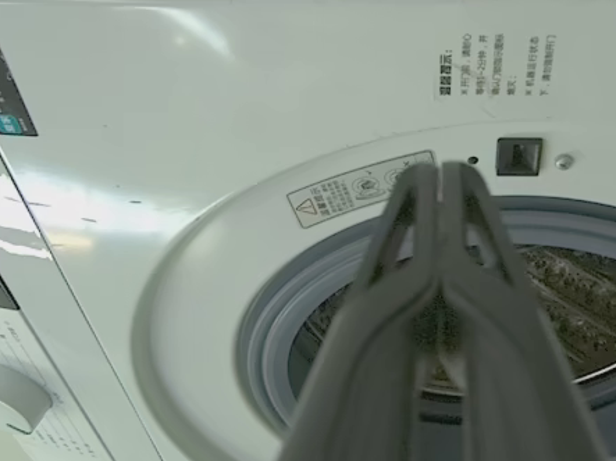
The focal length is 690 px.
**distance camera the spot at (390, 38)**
That's 26.3 cm.

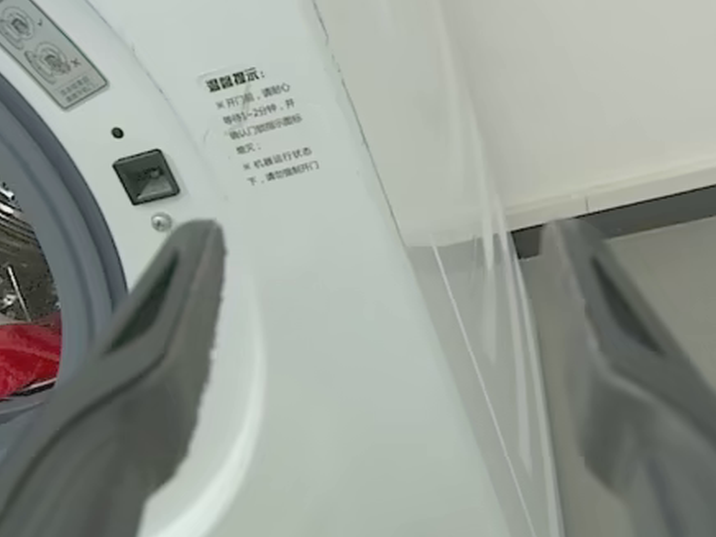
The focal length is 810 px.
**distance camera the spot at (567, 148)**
That's 95.1 cm.

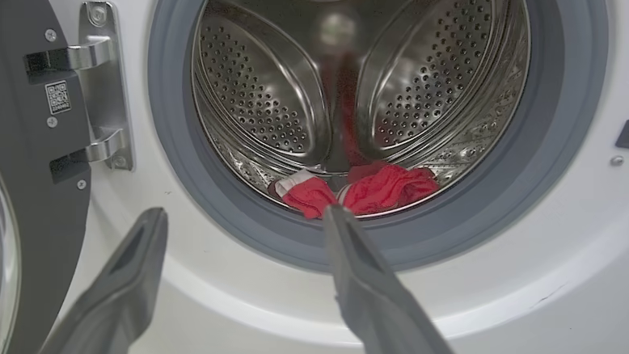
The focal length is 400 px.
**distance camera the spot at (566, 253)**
That's 38.0 cm.

